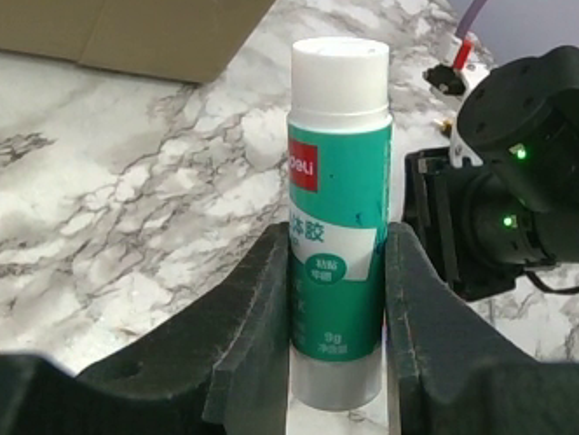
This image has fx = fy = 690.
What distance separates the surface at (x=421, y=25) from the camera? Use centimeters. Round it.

About 76 cm

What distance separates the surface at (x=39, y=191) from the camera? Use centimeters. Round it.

About 43 cm

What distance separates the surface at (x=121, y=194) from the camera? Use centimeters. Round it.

About 46 cm

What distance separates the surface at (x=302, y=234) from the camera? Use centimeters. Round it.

About 13 cm

